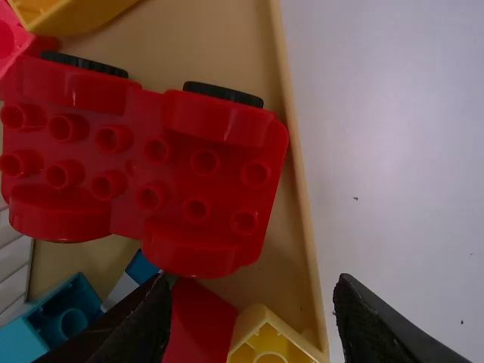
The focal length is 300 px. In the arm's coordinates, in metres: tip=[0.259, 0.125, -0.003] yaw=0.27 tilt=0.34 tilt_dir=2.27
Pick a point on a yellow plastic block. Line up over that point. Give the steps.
Yellow plastic block: at (262, 339)
Where the gripper would land: (259, 258)
Error right in the image ~ 0.004 m
Error up in the image ~ -0.025 m
Image right, in the arm's axes = (cos(yaw), sin(yaw)) = (cos(0.27), sin(0.27)) = (0.964, 0.267)
Image up, in the arm's axes = (-sin(yaw), cos(yaw)) = (-0.267, 0.964)
Move = error right * image right + error up * image up = 0.004 * (0.964, 0.267) + (-0.025) * (-0.267, 0.964) = (0.011, -0.023) m
Target = tip + move = (0.259, 0.125) + (0.011, -0.023) = (0.270, 0.102) m
Distance to move = sqrt(0.011**2 + (-0.023)**2) = 0.025 m
Lined up to begin with (within 0.02 m)? 0.025 >= 0.02, so no
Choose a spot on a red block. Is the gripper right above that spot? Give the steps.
Red block: at (175, 170)
Where the gripper would land: (259, 258)
Error right in the image ~ -0.024 m
Error up in the image ~ 0.038 m
Image right, in the arm's axes = (cos(yaw), sin(yaw)) = (cos(0.27), sin(0.27)) = (0.964, 0.267)
Image up, in the arm's axes = (-sin(yaw), cos(yaw)) = (-0.267, 0.964)
Move = error right * image right + error up * image up = -0.024 * (0.964, 0.267) + 0.038 * (-0.267, 0.964) = (-0.033, 0.030) m
Target = tip + move = (0.259, 0.125) + (-0.033, 0.030) = (0.226, 0.155) m
Distance to move = sqrt((-0.033)**2 + 0.030**2) = 0.045 m
Lined up (within 0.02 m)? 0.045 >= 0.02, so no
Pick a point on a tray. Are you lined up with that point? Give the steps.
Tray: at (225, 43)
Where the gripper would land: (259, 258)
Error right in the image ~ -0.012 m
Error up in the image ~ 0.082 m
Image right, in the arm's axes = (cos(yaw), sin(yaw)) = (cos(0.27), sin(0.27)) = (0.964, 0.267)
Image up, in the arm's axes = (-sin(yaw), cos(yaw)) = (-0.267, 0.964)
Move = error right * image right + error up * image up = -0.012 * (0.964, 0.267) + 0.082 * (-0.267, 0.964) = (-0.033, 0.076) m
Target = tip + move = (0.259, 0.125) + (-0.033, 0.076) = (0.226, 0.201) m
Distance to move = sqrt((-0.033)**2 + 0.076**2) = 0.083 m
Lined up (within 0.02 m)? 0.083 >= 0.02, so no
